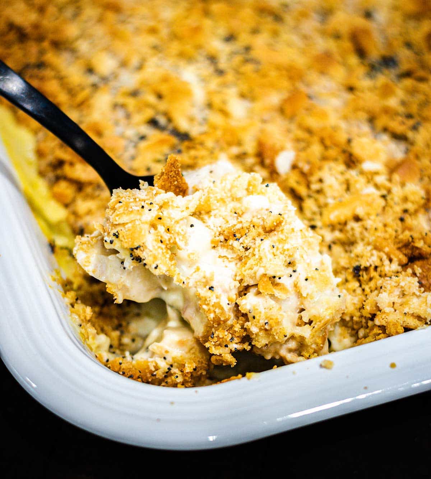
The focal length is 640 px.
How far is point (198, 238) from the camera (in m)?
0.231
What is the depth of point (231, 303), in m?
0.222
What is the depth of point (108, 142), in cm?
27.7
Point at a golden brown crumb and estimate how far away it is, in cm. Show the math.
Position in the image: (171, 177)
Edge pixels: (167, 156), (177, 195)
Size in the image = √((177 − 167)² + (195 − 156)²) = 40 px
Actual size ≈ 1.5 cm
Distance = focal length × actual size / size in the image = 640 × 1.5 / 40 = 24.0 cm
